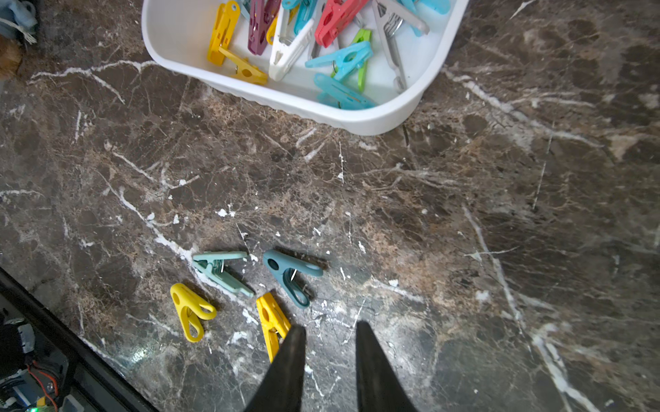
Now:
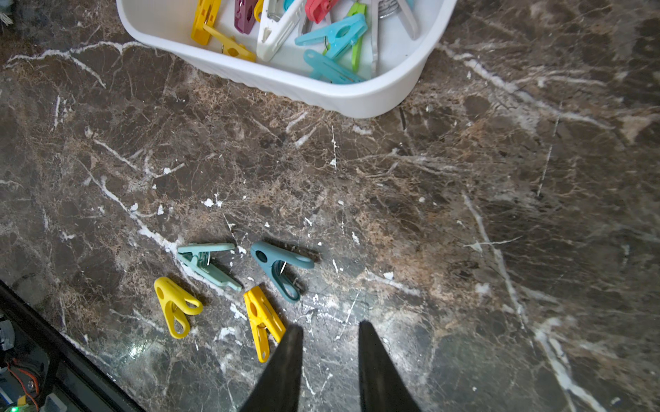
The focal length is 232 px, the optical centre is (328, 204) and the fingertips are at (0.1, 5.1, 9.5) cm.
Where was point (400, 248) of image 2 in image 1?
[405, 257]
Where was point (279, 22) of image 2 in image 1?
[290, 46]
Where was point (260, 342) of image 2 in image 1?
[272, 346]
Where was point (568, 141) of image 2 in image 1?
[561, 158]
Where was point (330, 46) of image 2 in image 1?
[338, 70]
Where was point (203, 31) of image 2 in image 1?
[218, 53]
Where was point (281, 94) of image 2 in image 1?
[291, 113]
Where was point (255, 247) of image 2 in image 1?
[267, 255]
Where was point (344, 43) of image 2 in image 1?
[351, 67]
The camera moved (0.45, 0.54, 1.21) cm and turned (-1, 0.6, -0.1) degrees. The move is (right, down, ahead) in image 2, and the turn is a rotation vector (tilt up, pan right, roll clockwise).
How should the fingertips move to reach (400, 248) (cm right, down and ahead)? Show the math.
Match in image 1: (405, 257)
Lens distortion: small
Without the rotation = (405, 257) rotated by (1, -0.6, 0.1) degrees = (402, 253)
Shift in y = 253 - 248 = 5 px, too small to triangulate
Estimated depth ≈ 17.3 cm
Right of the camera ≈ 5.4 cm
Down from the camera ≈ 3.1 cm
Offset = (right, down, depth) - fingertips = (5.4, 3.1, 17.3) - (0.1, 5.1, 9.5) = (5.3, -2.0, 7.8) cm
Between the fingers? no
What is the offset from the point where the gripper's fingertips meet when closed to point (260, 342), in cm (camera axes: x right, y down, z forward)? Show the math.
Match in image 1: (272, 346)
Lens distortion: small, but non-square pixels can throw off triangulation
Estimated depth ≈ 19.4 cm
Right of the camera ≈ -5.7 cm
Down from the camera ≈ 10.8 cm
Offset = (right, down, depth) - fingertips = (-5.7, 10.8, 19.4) - (0.1, 5.1, 9.5) = (-5.8, 5.7, 9.9) cm
Between the fingers? no
